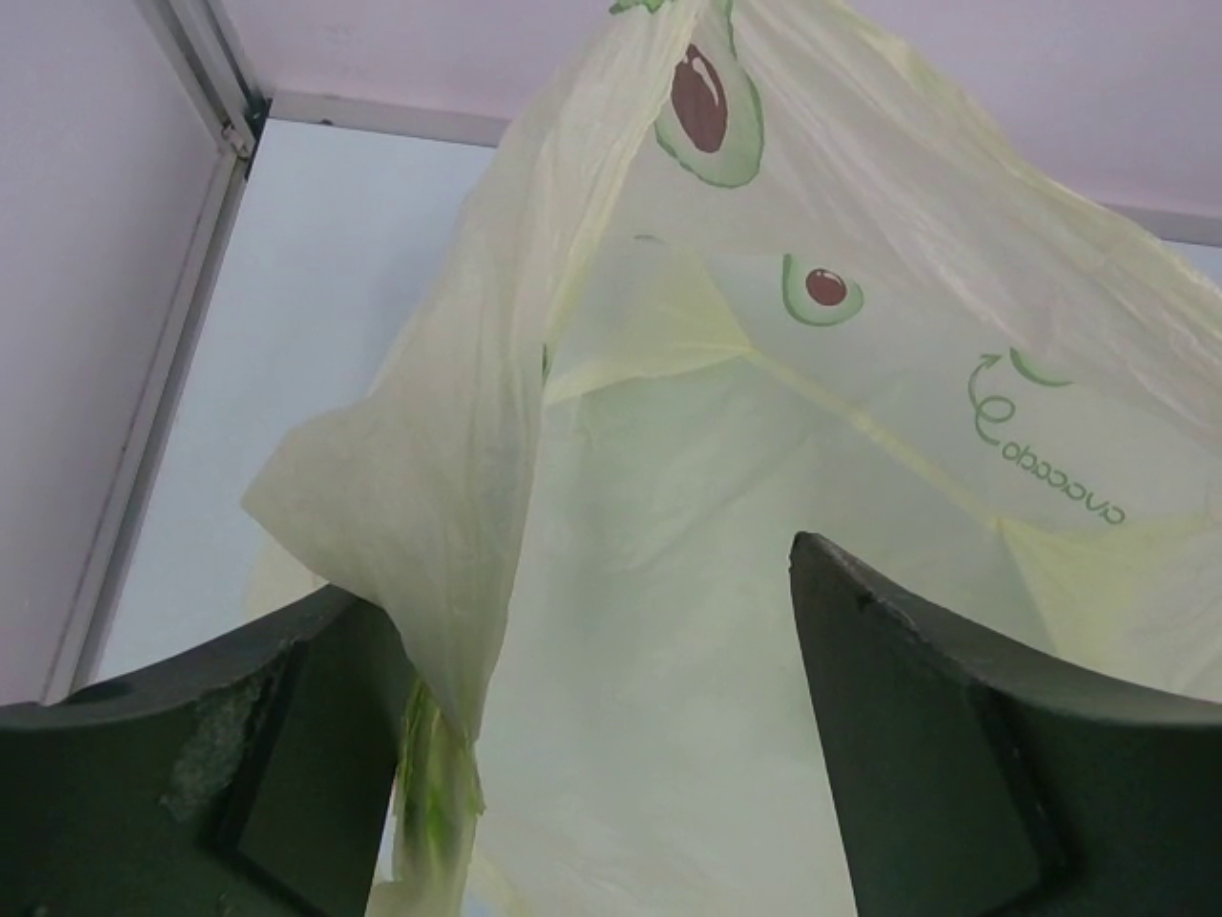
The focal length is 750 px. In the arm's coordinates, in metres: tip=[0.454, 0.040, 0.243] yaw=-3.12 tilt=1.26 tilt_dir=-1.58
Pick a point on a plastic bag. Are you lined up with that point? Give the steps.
Plastic bag: at (764, 440)
Spot straight below the gripper: (578, 675)
Offset right in the picture: about 0.099 m
Offset up in the picture: about 0.122 m
Picture right, in the arm's axes = (cos(yaw), sin(yaw)) = (cos(-3.12), sin(-3.12)) = (-1.000, -0.022)
Picture up, in the arm's axes = (-sin(yaw), cos(yaw)) = (0.022, -1.000)
Move = offset right * picture right + offset up * picture up = 0.099 * (-1.000, -0.022) + 0.122 * (0.022, -1.000) = (-0.096, -0.124) m
Goal = tip + move = (0.454, 0.040) + (-0.096, -0.124) = (0.358, -0.084) m
Length of the move = sqrt((-0.096)^2 + (-0.124)^2) = 0.157 m
Lined up (within 0.02 m)? 0.157 >= 0.02, so no
